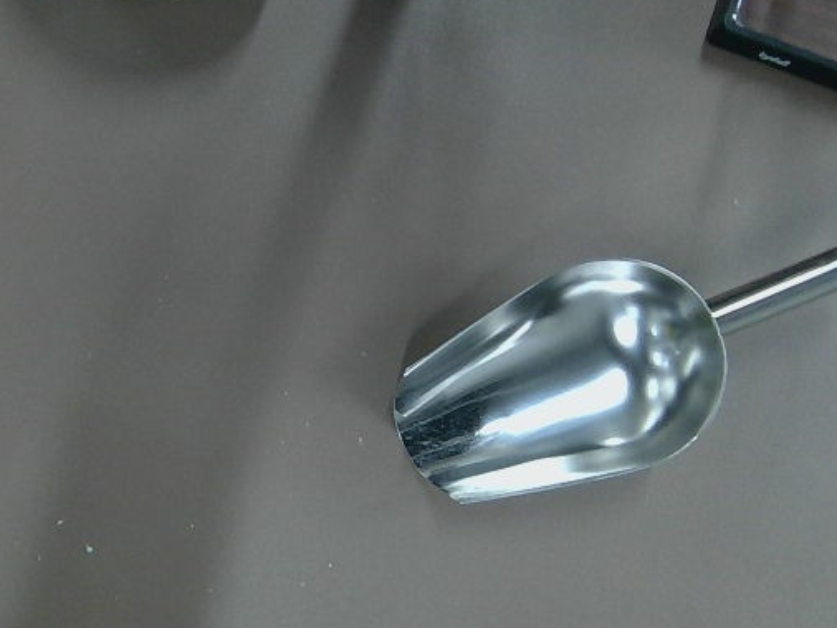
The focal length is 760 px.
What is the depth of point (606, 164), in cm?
38.6
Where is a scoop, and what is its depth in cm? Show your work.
Location: (589, 377)
Opposite edges: (605, 262), (646, 466)
Size in pixels = sqrt((646 - 605)^2 + (466 - 262)^2) = 208 px
Physical size: about 9.7 cm
Depth = focal length * physical size / size in pixels = 760 * 9.7 / 208 = 35.4 cm
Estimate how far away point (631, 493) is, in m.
0.380
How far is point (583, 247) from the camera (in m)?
0.385
